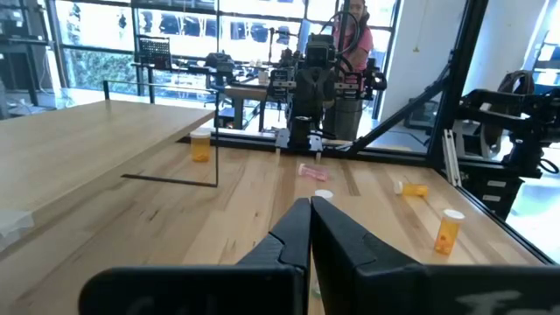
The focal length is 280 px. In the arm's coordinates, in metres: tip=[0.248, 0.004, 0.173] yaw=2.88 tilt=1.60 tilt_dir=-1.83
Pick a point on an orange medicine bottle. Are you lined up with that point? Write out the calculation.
Orange medicine bottle: pixel (451, 220)
Spot straight below the gripper: below the image
Error right in the image ~ 0.232 m
Error up in the image ~ 0.242 m
Image right, in the arm's axes = (cos(yaw), sin(yaw)) = (cos(2.88), sin(2.88)) = (-0.966, 0.259)
Image up, in the arm's axes = (-sin(yaw), cos(yaw)) = (-0.259, -0.966)
Move = error right * image right + error up * image up = 0.232 * (-0.966, 0.259) + 0.242 * (-0.259, -0.966) = (-0.287, -0.174) m
Target = tip + move = (0.248, 0.004) + (-0.287, -0.174) = (-0.039, -0.170) m
Length of the move = sqrt((-0.287)**2 + (-0.174)**2) = 0.336 m
Lined up (within 0.02 m)? 0.336 >= 0.02, so no
